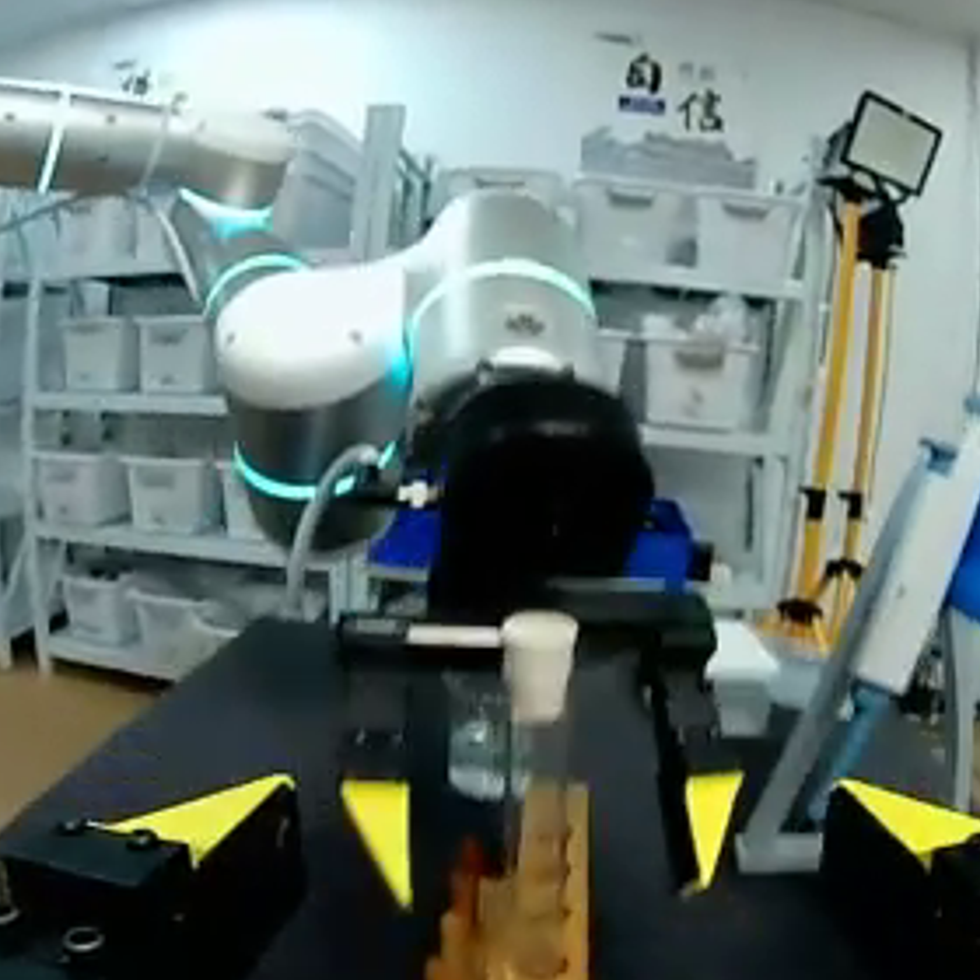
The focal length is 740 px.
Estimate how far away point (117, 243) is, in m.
1.808
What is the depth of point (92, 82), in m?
2.158
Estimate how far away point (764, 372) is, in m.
2.284
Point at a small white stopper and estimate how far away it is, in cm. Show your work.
Location: (540, 638)
Edge pixels: (539, 614), (539, 722)
Size in the image = 722 - 614 = 108 px
Real size: about 3.1 cm
Distance from the camera = focal length * real size / size in the image = 740 * 3.1 / 108 = 21.2 cm
